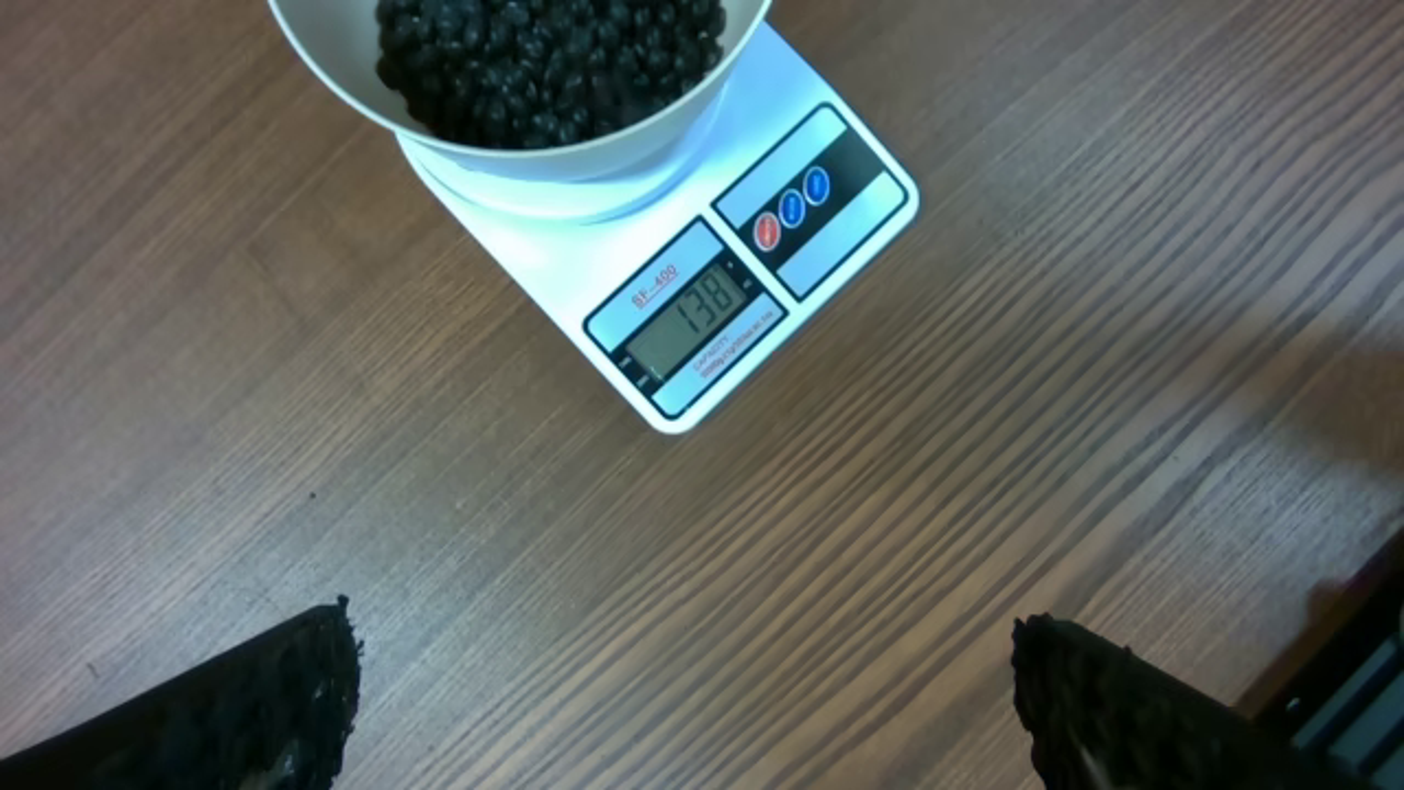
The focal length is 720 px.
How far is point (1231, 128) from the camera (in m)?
0.325
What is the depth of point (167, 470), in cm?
30.3
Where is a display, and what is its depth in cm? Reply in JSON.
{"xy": [709, 299], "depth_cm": 29.5}
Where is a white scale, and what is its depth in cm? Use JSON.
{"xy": [681, 260], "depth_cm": 29.2}
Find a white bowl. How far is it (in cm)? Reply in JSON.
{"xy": [586, 161], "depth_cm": 22.8}
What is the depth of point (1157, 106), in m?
0.325
